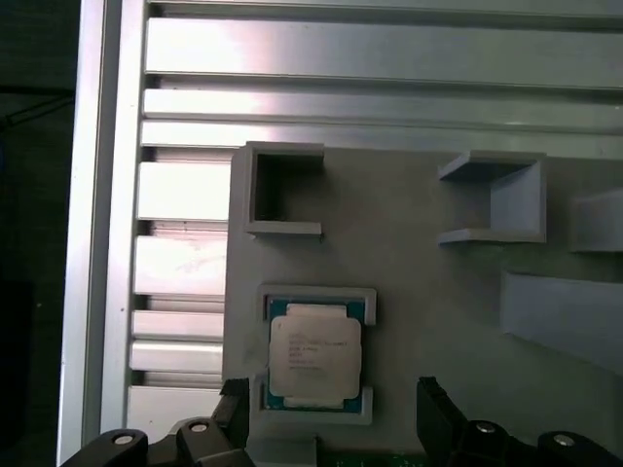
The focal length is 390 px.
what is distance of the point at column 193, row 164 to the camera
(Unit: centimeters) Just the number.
20.8
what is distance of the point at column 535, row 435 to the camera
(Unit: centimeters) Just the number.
19.5
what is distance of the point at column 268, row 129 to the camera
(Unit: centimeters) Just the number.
20.9
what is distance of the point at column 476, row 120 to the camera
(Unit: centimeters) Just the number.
20.8
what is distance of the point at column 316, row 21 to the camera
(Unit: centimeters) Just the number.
21.1
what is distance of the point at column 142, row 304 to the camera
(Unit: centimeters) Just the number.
20.7
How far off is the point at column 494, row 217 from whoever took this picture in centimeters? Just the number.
19.4
